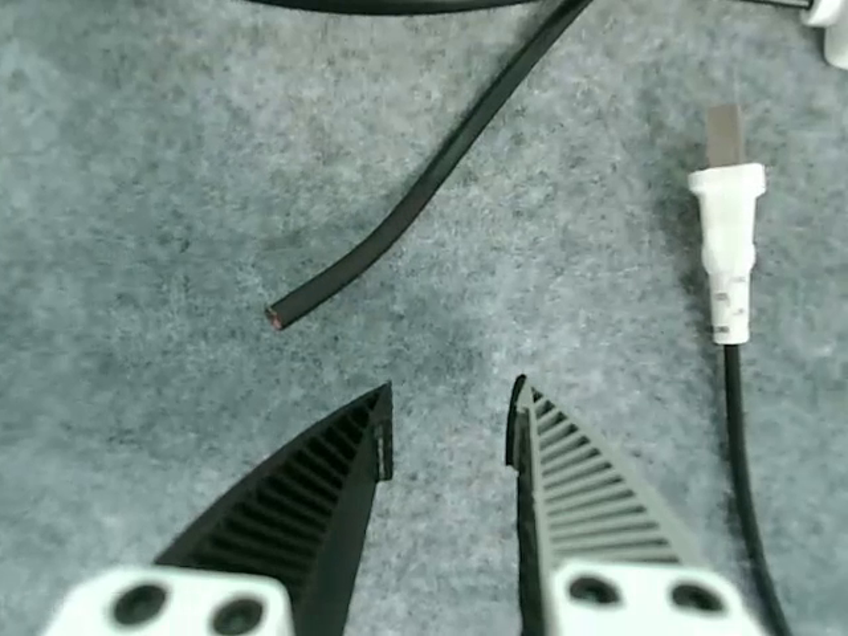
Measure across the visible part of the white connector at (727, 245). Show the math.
True span ~ 5.2 cm
Endpoints: (727, 106), (727, 343)
Span in pixels = 343 - 106 = 237 px
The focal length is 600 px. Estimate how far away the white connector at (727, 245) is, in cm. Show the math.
Distance from the camera = focal length * true span / span in pixels = 600 * 5.2 / 237 = 13.2 cm
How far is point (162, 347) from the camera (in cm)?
13.7
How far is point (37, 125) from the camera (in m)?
0.14
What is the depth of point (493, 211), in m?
0.14
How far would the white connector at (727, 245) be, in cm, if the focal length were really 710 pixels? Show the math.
Distance from the camera = focal length * true span / span in pixels = 710 * 5.2 / 237 = 15.6 cm
